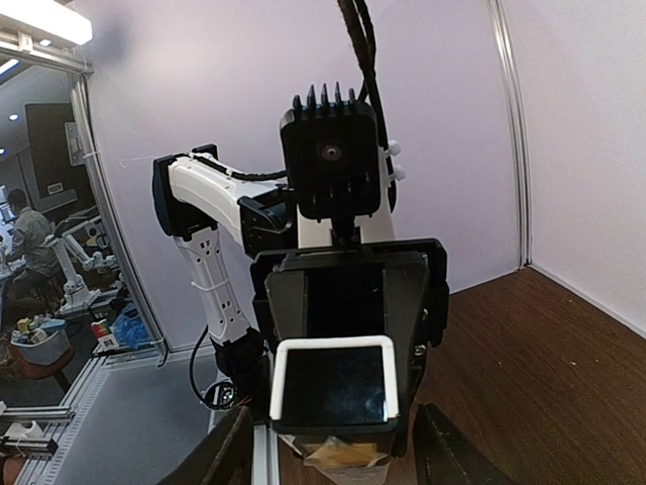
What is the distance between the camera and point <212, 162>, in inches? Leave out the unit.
15.3
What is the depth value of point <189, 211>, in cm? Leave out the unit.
46.0
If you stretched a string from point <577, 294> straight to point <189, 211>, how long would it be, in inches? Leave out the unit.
32.6
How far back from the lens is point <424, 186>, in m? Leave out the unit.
0.777
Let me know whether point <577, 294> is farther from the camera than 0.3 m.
Yes.
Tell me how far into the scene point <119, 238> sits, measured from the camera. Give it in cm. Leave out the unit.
68.9
